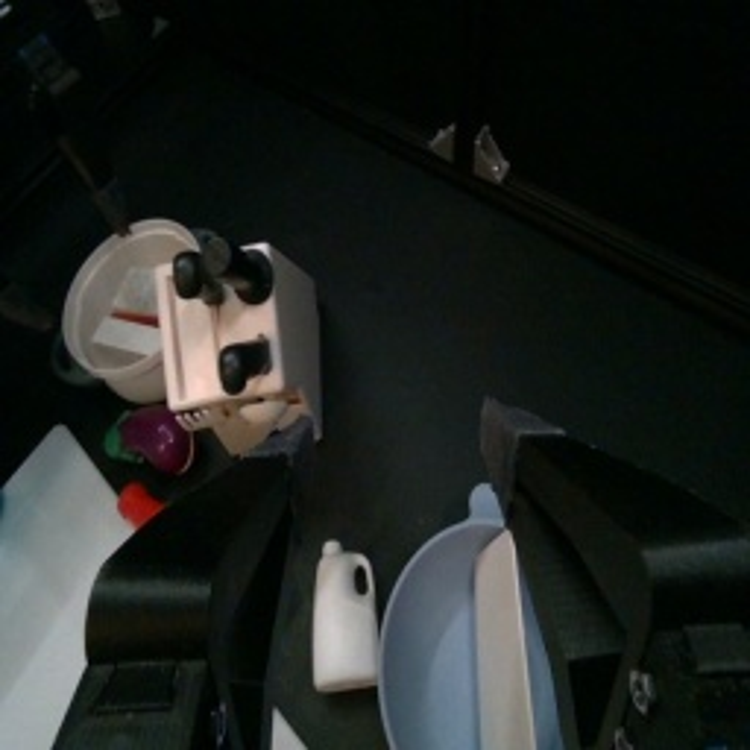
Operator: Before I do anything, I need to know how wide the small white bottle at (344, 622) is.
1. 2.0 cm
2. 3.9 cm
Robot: 2
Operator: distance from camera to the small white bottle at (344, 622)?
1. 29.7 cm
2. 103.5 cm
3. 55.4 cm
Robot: 1
